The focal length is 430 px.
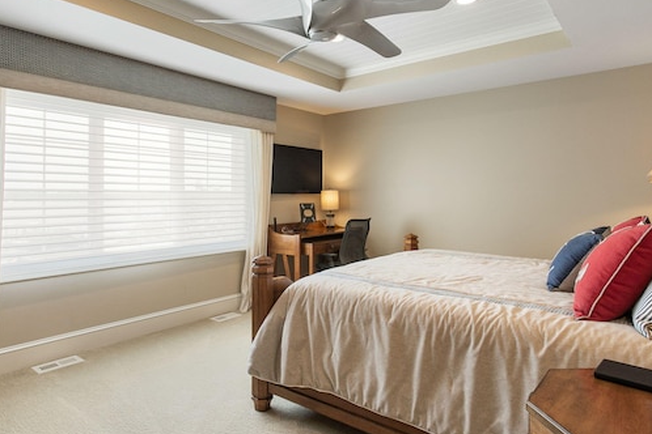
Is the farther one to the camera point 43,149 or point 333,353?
point 43,149

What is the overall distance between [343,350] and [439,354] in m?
0.47

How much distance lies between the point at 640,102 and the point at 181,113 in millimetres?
3959

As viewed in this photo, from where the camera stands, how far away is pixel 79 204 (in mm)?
3285

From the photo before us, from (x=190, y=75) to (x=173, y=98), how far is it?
0.29 meters

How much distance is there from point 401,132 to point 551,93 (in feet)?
5.18

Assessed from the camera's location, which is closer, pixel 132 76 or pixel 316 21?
pixel 316 21

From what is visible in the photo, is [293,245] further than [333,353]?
Yes

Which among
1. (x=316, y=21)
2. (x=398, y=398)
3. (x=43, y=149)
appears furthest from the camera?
(x=43, y=149)

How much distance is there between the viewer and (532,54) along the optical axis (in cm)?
335

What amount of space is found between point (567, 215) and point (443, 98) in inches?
67.7

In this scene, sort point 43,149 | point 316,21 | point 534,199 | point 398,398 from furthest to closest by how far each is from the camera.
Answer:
point 534,199, point 43,149, point 316,21, point 398,398

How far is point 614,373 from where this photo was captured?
123 centimetres

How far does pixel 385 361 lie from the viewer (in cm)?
194

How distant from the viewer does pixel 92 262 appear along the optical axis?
11.1 ft

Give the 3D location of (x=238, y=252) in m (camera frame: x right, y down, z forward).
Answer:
(-0.94, 0.38, 4.59)

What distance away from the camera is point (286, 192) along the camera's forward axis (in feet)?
16.6

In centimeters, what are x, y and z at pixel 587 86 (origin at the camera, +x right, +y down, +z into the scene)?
(234, -118, 390)

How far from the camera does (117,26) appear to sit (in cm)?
268

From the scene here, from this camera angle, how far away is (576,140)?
13.1 feet

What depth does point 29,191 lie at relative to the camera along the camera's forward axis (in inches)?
117

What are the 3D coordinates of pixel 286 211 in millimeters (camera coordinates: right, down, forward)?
(-490, -77, 5170)

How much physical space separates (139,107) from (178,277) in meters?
1.59
